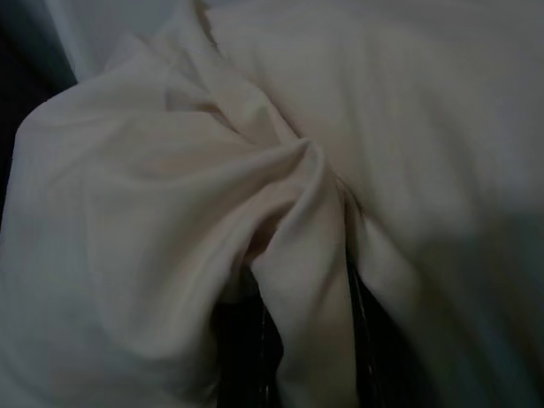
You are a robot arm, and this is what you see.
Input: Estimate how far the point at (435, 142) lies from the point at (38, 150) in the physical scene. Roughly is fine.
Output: 10cm.
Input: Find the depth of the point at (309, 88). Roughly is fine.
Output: 9cm.
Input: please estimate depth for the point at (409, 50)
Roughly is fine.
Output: 8cm.
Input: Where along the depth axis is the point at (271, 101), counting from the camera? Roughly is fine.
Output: 9cm.
